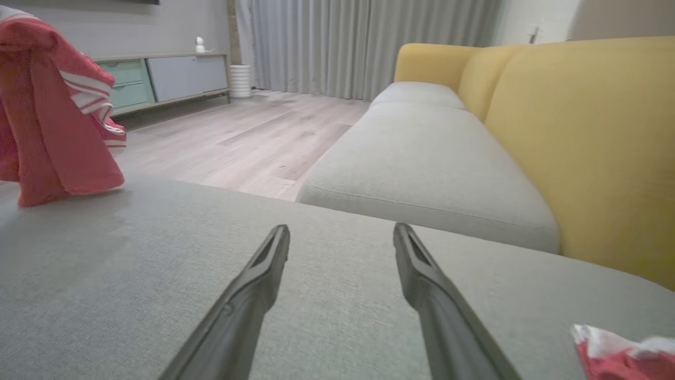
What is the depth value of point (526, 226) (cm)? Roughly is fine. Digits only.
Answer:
49
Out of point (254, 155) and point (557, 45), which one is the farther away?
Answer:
point (254, 155)
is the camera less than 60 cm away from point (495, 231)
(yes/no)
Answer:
Yes
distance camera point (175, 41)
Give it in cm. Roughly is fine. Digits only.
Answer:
245
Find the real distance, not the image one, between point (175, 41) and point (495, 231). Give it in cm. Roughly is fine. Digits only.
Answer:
320
